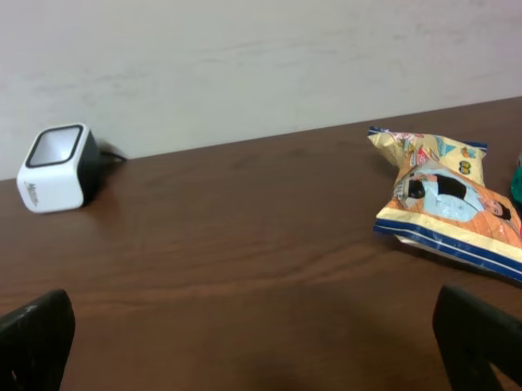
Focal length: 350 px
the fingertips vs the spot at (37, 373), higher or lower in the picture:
Higher.
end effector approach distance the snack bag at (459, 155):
30 centimetres.
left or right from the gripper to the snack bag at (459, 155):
Right.
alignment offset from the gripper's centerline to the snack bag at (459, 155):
23 centimetres to the right, 5 centimetres down.
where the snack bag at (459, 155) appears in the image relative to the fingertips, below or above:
Above.
